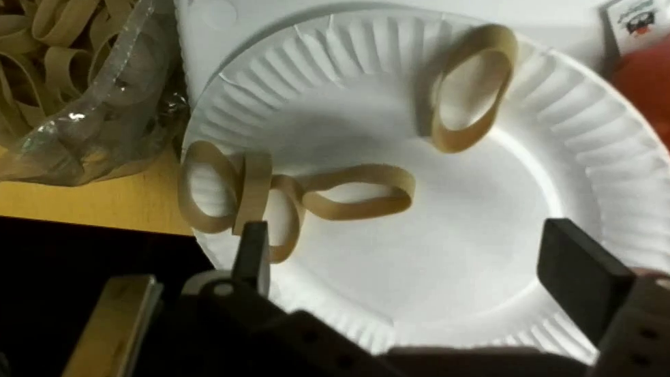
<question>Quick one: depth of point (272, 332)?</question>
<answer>9.3 cm</answer>
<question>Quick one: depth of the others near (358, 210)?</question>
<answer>24.4 cm</answer>
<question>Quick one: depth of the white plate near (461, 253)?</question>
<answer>26.0 cm</answer>
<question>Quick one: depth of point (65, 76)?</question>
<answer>23.9 cm</answer>
